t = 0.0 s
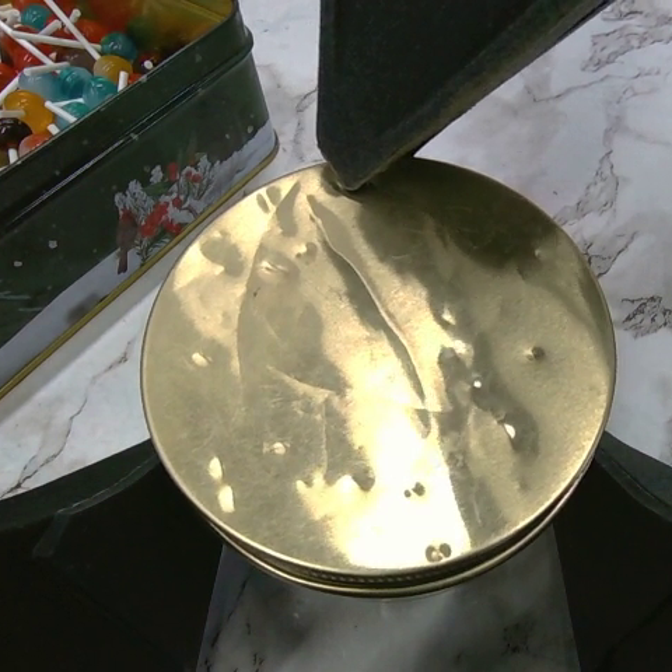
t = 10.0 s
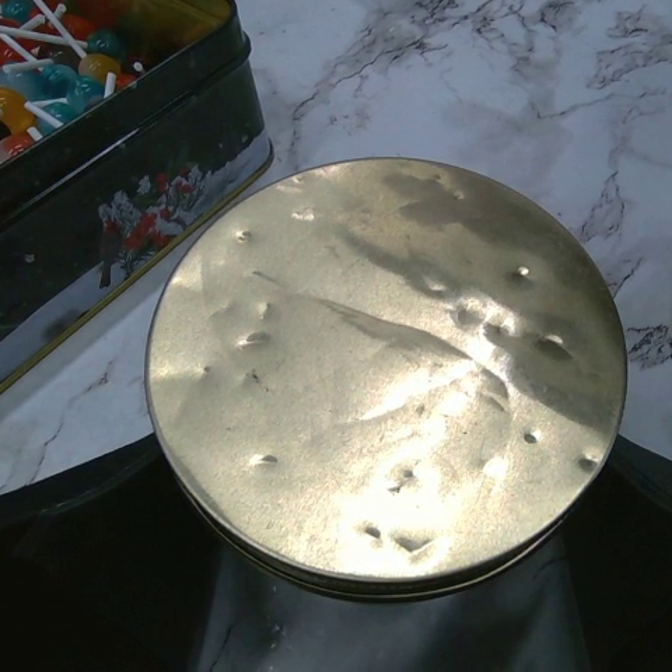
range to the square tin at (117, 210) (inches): 6.1
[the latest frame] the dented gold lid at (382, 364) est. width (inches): 3.1
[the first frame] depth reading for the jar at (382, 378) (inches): 3.6
